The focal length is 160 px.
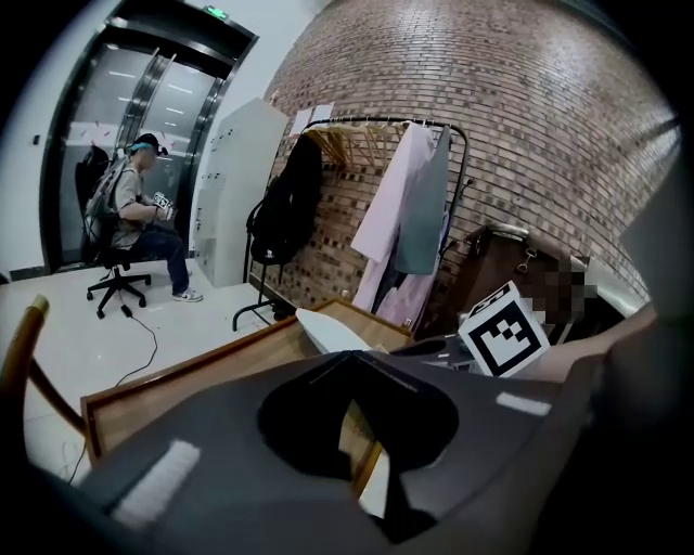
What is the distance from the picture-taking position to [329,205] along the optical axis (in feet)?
3.771

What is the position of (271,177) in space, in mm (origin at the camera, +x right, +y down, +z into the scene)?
(-758, -972, 1407)

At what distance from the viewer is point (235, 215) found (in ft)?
4.289

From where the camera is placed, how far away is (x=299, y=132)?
121.1cm

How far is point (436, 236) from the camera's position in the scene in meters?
0.448

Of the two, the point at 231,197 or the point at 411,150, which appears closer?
the point at 411,150

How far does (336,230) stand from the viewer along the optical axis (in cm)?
114.6

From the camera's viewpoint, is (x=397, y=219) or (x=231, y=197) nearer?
(x=397, y=219)

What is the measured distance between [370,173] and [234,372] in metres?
1.173

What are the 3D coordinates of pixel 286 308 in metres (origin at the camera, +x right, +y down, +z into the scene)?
(-0.556, 0.311, 1.428)

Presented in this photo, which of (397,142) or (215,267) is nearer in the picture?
(397,142)

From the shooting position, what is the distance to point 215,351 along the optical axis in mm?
219

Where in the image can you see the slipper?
(329, 330)

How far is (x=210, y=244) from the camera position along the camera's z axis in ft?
4.415

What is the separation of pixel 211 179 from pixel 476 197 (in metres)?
2.264

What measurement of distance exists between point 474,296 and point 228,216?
70.56 inches

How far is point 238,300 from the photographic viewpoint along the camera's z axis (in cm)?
138.6

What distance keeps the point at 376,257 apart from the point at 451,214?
40.6 centimetres
